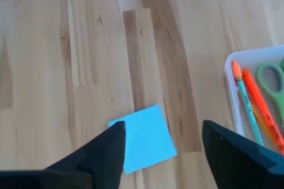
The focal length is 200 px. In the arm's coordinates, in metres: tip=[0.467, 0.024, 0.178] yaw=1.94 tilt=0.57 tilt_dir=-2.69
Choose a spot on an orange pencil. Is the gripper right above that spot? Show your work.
Orange pencil: at (262, 111)
Where the gripper would land: (161, 134)
Error right in the picture ≈ 0.139 m
Error up in the picture ≈ 0.031 m
Picture right, in the arm's axes = (cos(yaw), sin(yaw)) = (cos(1.94), sin(1.94)) = (-0.361, 0.933)
Picture up, in the arm's axes = (-sin(yaw), cos(yaw)) = (-0.933, -0.361)
Move = error right · picture right + error up · picture up = 0.139 · (-0.361, 0.933) + 0.031 · (-0.933, -0.361) = (-0.079, 0.118) m
New position = tip + move = (0.467, 0.024) + (-0.079, 0.118) = (0.388, 0.142) m
Distance to move = √((-0.079)² + 0.118²) = 0.142 m
Lined up (within 0.02 m)? 0.142 ≥ 0.02, so no
